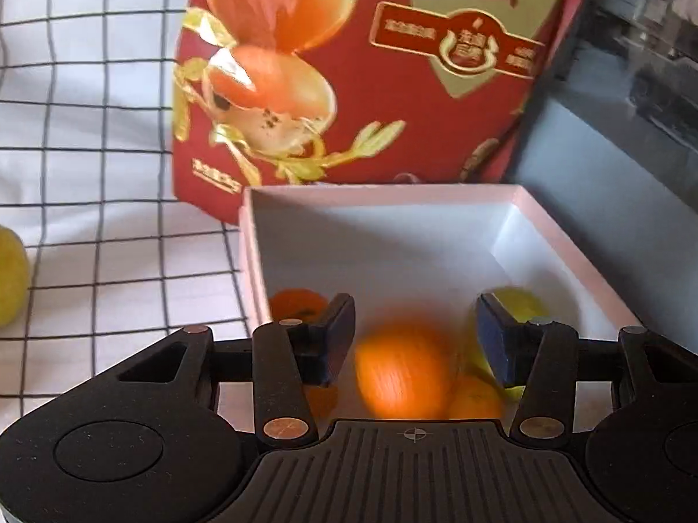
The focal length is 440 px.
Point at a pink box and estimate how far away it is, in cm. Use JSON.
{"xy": [546, 221], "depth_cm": 29.0}
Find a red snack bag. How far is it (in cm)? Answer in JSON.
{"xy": [389, 7], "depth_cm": 22.3}
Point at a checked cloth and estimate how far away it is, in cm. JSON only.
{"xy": [93, 163], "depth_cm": 24.5}
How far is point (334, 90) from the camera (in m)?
0.24
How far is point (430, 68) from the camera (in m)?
0.25
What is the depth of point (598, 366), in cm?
8.8
